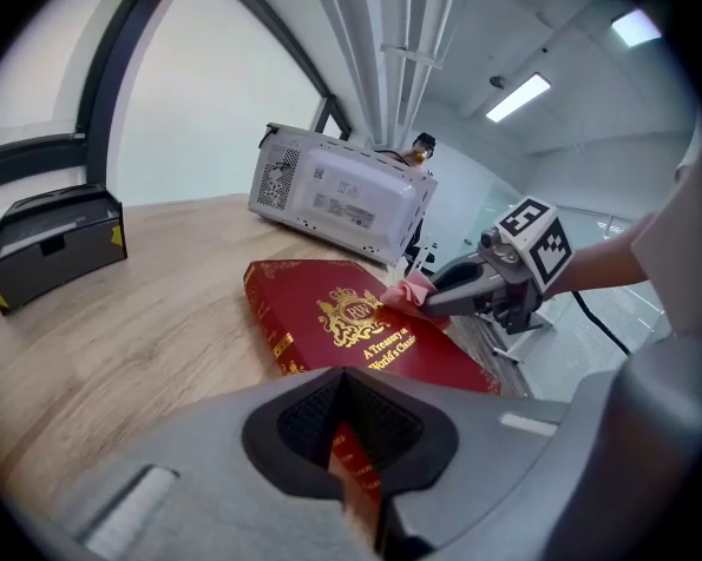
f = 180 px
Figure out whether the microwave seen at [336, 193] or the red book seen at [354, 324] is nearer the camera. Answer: Pretty sure it's the red book.
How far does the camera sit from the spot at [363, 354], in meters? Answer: It's 0.143 meters away.
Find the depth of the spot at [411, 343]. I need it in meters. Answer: Around 0.175 meters.
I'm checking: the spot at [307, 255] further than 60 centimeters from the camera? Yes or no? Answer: no
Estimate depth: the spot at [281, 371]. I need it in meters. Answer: Approximately 0.140 meters.
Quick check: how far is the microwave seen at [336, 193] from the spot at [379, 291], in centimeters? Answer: I'd say 25.6 centimeters.
